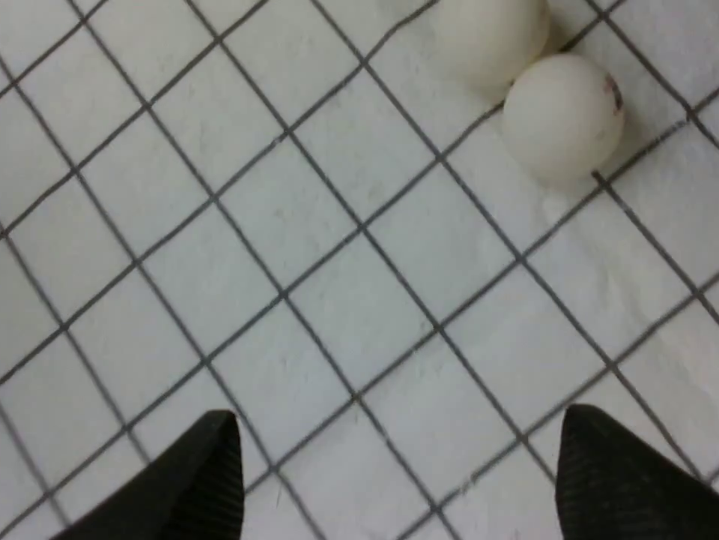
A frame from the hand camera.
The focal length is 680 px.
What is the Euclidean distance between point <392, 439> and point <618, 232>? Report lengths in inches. 4.7 in
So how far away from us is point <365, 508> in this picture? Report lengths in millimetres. 268 mm
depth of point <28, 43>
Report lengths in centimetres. 31.9 cm
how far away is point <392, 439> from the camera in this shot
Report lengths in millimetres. 269 mm
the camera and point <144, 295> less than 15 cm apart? No
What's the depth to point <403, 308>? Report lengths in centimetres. 27.4 cm
